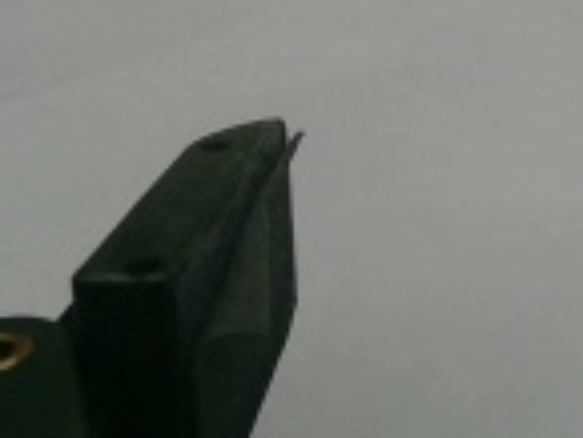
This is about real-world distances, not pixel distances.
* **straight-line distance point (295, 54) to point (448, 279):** 7.7 centimetres.
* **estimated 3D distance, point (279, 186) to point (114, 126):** 12.5 centimetres.
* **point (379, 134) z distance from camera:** 21.3 centimetres.
